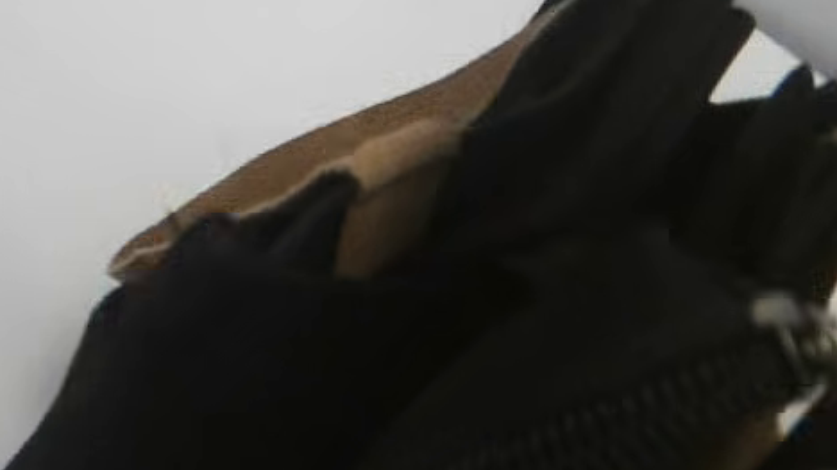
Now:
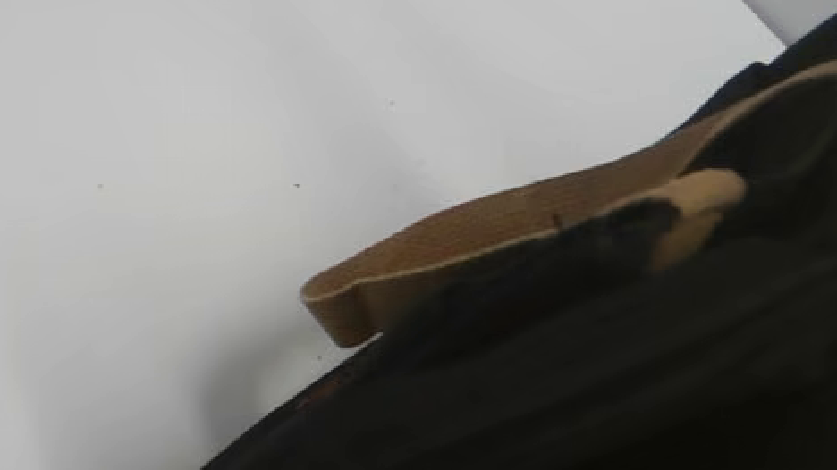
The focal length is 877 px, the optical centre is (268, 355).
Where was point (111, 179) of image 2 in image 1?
out of view
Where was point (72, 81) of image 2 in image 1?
out of view
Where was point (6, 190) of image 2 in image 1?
out of view
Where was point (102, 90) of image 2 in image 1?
out of view
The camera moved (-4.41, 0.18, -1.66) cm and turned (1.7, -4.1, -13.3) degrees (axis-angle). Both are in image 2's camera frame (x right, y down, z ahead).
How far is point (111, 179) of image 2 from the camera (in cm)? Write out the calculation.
Same point in image 1: out of view, so can't triangulate
Depth by eye ~ 32.8 cm
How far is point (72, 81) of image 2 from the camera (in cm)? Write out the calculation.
Same point in image 1: out of view, so can't triangulate
Depth by eye ~ 34.9 cm
